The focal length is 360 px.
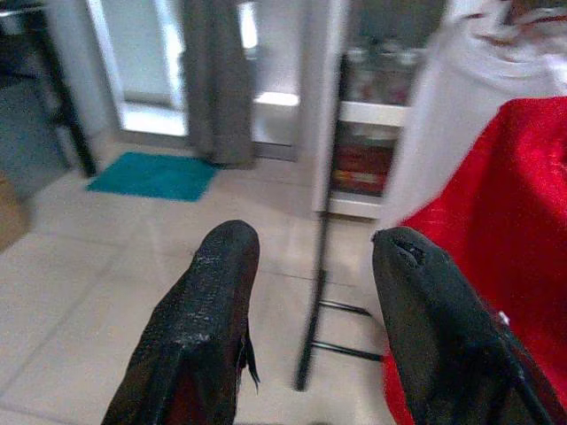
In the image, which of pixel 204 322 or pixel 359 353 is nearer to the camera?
pixel 204 322

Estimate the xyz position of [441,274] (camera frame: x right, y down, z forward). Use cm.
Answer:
(3.1, 1.2, 7.1)

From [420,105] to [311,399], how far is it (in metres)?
0.701

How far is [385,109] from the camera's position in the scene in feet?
3.452

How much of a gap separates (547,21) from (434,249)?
0.682 meters

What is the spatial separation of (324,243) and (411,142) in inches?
11.48

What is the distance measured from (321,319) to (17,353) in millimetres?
802

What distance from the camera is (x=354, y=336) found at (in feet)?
3.173

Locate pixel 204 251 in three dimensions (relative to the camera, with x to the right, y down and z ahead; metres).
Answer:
(-0.018, 0.009, 0.081)

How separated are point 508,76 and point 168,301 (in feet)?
1.960

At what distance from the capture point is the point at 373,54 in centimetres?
107.1

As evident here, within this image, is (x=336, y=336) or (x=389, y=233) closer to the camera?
(x=389, y=233)

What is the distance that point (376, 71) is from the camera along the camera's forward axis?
1077 millimetres

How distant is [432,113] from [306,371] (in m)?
0.653

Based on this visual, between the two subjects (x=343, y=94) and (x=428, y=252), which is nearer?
(x=428, y=252)

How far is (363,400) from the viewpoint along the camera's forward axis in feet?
2.781

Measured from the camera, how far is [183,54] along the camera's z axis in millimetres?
1316

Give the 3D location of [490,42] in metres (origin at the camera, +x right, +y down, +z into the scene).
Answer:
(0.312, -0.260, 0.540)

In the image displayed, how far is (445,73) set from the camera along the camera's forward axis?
24.94 inches

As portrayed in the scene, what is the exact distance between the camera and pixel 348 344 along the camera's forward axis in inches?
37.38

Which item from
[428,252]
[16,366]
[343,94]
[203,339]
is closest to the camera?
[203,339]

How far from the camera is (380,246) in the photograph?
9.6cm

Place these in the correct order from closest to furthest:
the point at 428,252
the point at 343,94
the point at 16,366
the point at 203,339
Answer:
the point at 203,339, the point at 428,252, the point at 343,94, the point at 16,366
